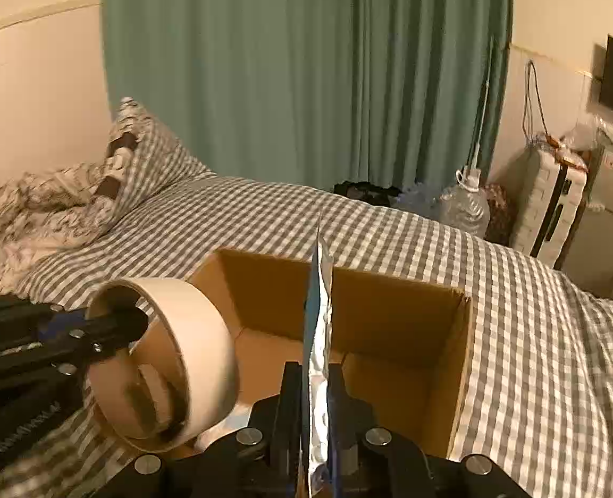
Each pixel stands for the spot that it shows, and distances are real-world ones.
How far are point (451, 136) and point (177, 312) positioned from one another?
2070 millimetres

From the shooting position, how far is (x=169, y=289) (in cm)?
12.5

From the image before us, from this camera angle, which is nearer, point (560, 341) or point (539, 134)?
point (560, 341)

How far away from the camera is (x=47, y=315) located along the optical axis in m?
0.13

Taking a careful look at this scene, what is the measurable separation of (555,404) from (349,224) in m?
0.37

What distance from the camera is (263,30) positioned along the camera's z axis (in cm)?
106.6

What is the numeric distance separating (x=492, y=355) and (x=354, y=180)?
80.06 inches

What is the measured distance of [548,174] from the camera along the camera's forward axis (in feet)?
3.88

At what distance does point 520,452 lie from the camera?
20.5 centimetres

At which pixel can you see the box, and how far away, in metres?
(397, 313), 0.253 metres

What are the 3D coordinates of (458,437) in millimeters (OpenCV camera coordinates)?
(133, 160, 227)

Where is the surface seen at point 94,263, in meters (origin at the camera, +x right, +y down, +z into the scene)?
(-0.315, 0.013, 0.415)

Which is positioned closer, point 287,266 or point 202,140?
point 287,266

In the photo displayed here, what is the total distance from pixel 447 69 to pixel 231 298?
1923 millimetres

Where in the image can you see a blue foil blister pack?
[318, 336]

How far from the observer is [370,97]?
1918 mm

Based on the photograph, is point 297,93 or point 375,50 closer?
point 297,93

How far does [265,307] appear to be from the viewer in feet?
1.02

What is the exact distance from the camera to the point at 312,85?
4.945 feet
